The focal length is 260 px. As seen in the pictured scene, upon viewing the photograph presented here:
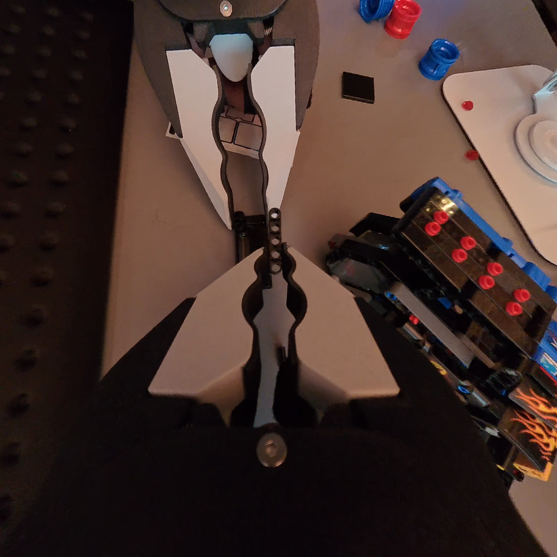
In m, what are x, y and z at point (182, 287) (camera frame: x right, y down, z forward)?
(-0.067, 0.006, 0.175)

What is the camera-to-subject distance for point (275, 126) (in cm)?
15.0

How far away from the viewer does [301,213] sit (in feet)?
0.671

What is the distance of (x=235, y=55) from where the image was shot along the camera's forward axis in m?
0.150

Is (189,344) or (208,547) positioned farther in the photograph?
(189,344)

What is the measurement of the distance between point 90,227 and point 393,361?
185 mm

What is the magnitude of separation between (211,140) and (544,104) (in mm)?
365

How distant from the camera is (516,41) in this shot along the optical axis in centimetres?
31.3

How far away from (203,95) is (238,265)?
0.103 m

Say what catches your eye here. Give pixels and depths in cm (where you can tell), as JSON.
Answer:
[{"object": "black beam", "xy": [275, 240]}, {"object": "small black tile", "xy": [357, 87], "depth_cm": 24.8}]

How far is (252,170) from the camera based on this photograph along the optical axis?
0.209 m

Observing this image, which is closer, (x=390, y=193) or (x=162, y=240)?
(x=162, y=240)

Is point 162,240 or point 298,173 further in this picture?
point 298,173

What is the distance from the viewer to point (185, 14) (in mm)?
121

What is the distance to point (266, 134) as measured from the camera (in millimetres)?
151

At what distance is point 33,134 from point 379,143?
26.9 centimetres

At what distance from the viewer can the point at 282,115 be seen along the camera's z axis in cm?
14.7

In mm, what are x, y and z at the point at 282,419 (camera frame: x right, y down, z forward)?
(2, 88, 163)
